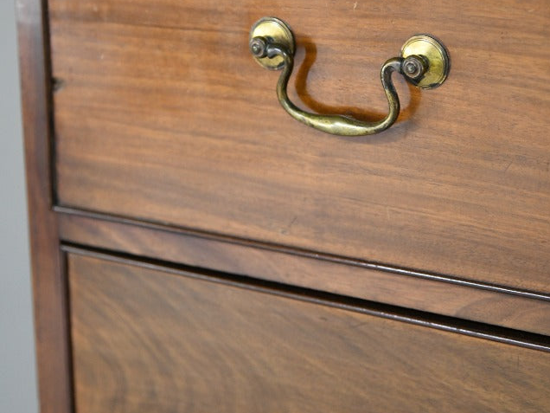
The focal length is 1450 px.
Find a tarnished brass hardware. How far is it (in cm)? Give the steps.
Location: (408, 63)
Endpoints: (253, 55), (439, 84)
Span in the image = √((439 - 253)² + (84 - 55)²) = 188 px
Physical span ≈ 10.8 cm
Depth = focal length · physical span / span in the image = 1450 · 10.8 / 188 = 83.3 cm
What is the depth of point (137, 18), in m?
0.875
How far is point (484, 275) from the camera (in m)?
0.846
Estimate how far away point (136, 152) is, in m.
0.901
